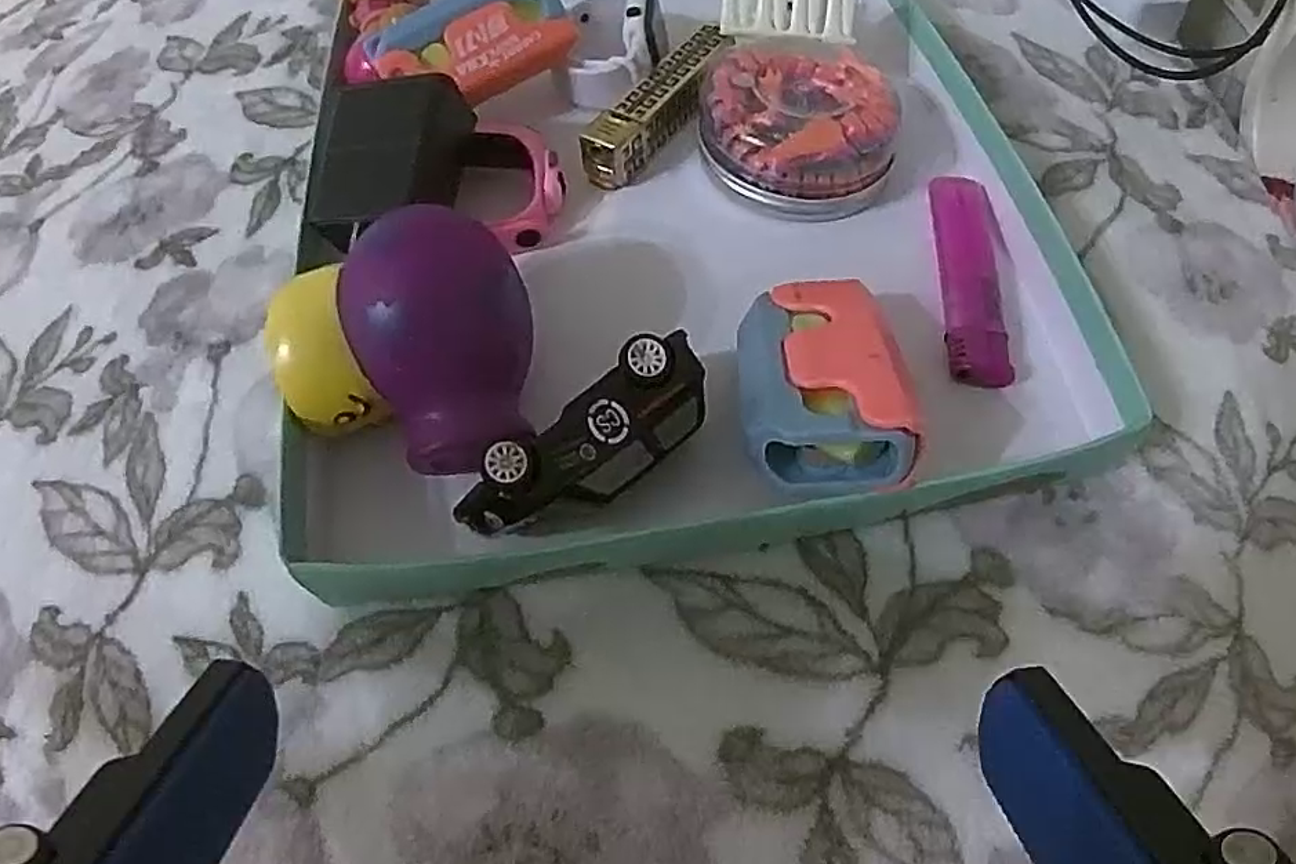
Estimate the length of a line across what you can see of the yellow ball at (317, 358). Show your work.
True size ≈ 4.5 cm
Endpoints: (292, 277), (341, 433)
Apparent size = √((341 - 292)² + (433 - 277)²) = 164 px
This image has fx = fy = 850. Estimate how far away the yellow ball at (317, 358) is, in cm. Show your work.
Depth = focal length · true size / apparent size = 850 · 4.5 / 164 = 23.3 cm
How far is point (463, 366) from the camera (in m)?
0.208
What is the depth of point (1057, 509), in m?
0.221
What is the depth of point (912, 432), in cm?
18.3
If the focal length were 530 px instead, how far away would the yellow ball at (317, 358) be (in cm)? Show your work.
Depth = focal length · true size / apparent size = 530 · 4.5 / 164 = 14.5 cm
